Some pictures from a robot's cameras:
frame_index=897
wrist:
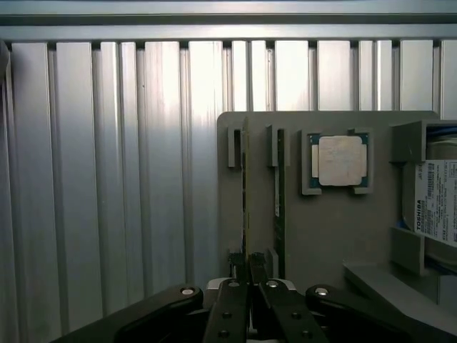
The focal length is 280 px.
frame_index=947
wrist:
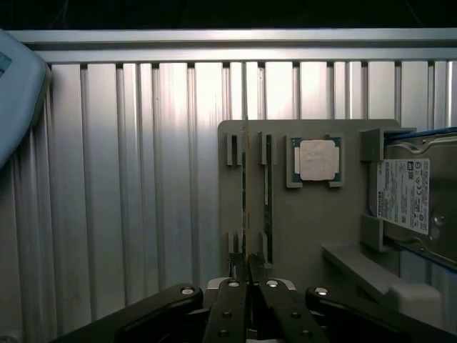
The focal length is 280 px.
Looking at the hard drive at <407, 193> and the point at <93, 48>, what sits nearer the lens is the hard drive at <407, 193>.
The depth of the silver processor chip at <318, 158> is 300 mm.
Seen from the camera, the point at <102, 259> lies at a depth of 320 mm.
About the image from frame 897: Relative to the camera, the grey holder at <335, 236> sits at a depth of 259 mm.
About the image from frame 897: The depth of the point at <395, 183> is 258 mm.
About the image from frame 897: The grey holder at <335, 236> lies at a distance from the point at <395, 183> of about 74 mm.
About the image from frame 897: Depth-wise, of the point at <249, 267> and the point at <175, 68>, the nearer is the point at <249, 267>.
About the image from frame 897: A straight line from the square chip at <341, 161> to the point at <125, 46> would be 219 mm long.
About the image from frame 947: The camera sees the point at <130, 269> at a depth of 322 mm.
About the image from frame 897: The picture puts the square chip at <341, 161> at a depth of 241 mm.
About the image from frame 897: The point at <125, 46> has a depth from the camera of 256 mm.
